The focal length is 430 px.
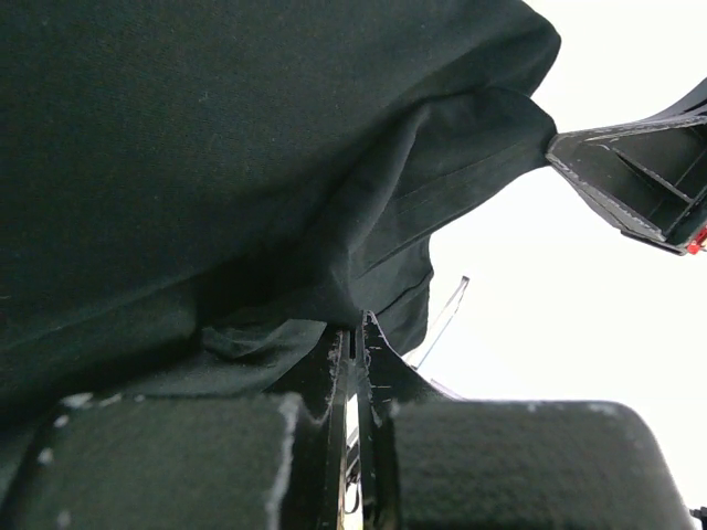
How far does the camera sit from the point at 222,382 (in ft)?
0.519

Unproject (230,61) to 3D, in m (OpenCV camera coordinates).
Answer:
(-0.032, -0.051, 0.110)

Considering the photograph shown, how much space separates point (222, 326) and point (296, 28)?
0.099 meters

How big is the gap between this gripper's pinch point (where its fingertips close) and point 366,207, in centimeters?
4.6

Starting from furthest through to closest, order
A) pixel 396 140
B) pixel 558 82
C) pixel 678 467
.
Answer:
pixel 678 467 → pixel 558 82 → pixel 396 140

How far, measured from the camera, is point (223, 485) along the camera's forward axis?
3.0cm

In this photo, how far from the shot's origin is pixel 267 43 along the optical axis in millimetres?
118

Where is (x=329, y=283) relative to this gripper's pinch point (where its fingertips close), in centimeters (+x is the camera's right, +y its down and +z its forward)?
(-0.7, -1.0, 0.2)

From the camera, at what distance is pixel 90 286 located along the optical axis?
10.4 cm

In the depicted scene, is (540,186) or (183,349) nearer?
(183,349)

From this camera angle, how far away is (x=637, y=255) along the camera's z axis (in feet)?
1.922

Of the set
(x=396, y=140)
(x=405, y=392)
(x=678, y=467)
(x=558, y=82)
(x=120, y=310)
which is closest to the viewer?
(x=405, y=392)

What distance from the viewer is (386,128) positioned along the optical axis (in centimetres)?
18.8

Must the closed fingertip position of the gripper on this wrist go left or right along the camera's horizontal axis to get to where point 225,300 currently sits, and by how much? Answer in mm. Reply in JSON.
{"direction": "left", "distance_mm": 43}

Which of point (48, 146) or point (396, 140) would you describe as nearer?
point (48, 146)

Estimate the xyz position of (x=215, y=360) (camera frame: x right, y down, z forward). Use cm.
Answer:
(-5.0, 3.6, 15.5)

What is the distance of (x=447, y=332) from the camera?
0.782 metres

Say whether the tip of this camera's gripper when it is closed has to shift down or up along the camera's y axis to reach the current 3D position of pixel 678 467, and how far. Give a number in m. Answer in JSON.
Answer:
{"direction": "down", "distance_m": 0.332}

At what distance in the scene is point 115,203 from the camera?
10.0cm

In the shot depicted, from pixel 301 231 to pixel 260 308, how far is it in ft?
0.108

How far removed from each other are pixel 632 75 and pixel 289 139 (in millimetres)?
502

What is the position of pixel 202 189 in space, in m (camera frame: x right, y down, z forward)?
(-0.042, -0.020, 0.120)

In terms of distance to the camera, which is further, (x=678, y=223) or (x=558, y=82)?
(x=558, y=82)

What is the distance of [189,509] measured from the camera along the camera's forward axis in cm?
2.9

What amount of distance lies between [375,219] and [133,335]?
0.098 m

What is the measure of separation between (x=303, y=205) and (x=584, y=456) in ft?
0.463

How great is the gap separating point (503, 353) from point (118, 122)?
0.791 meters
